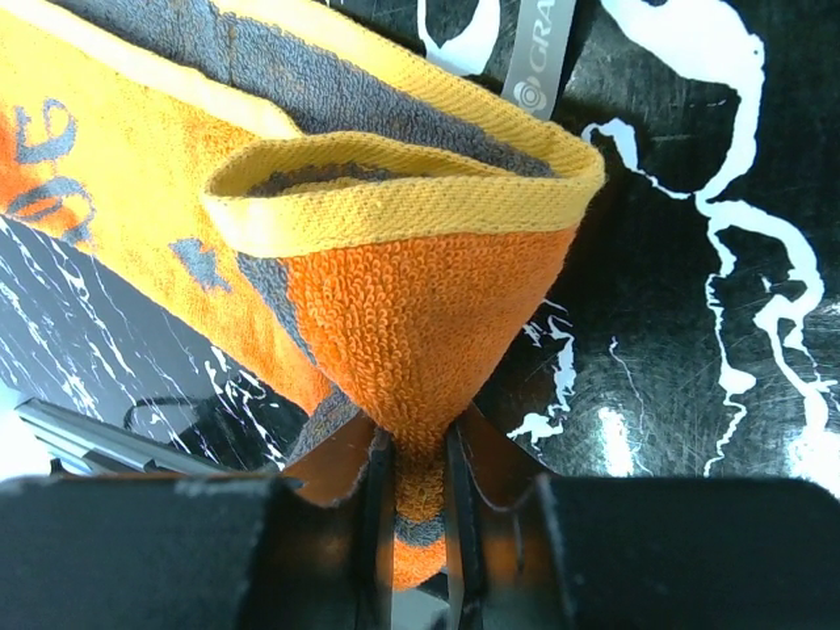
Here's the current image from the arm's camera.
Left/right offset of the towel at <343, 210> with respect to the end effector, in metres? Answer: left 0.011 metres
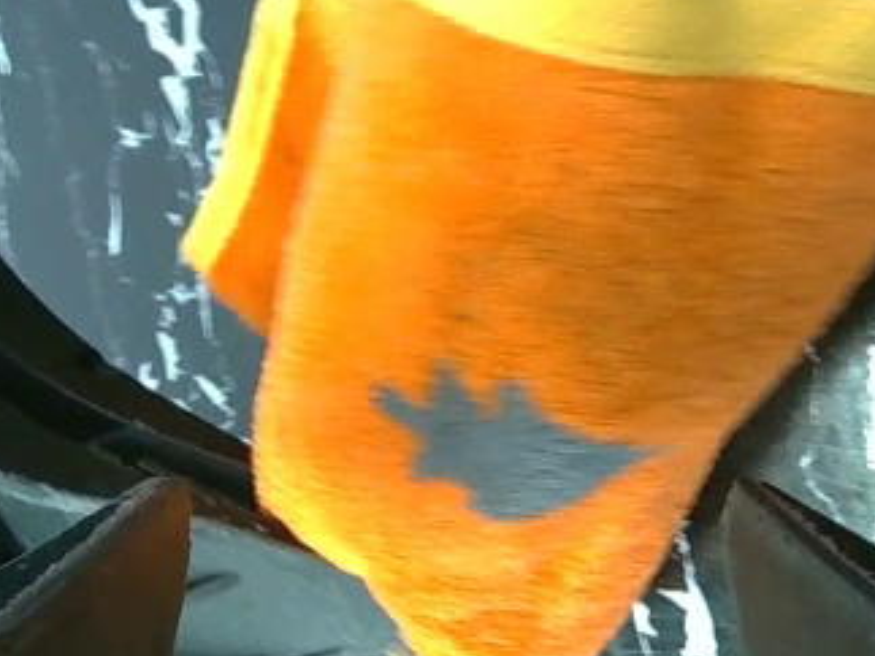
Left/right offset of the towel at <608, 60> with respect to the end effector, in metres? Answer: right 0.016 metres
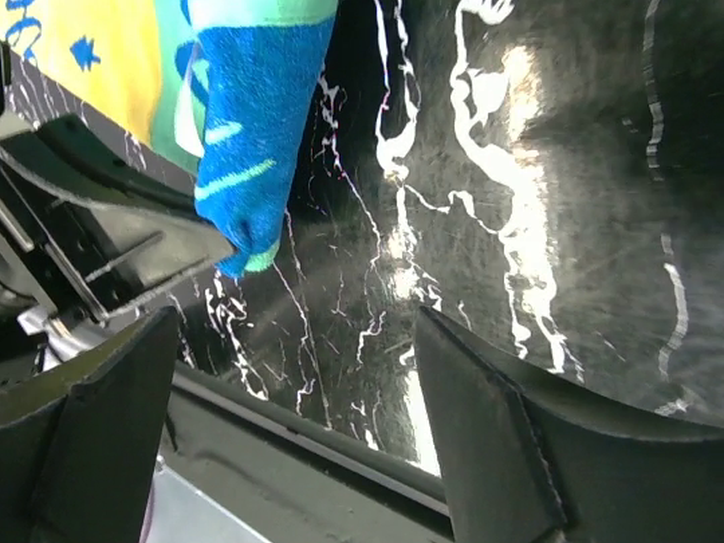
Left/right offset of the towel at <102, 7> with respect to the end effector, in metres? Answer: left 0.121 metres
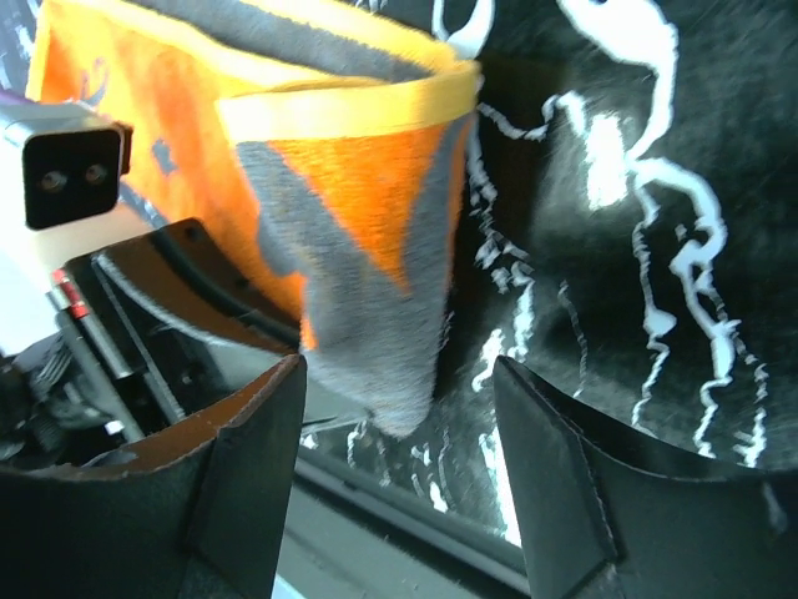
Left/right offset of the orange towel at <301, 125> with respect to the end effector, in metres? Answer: left 0.023 metres
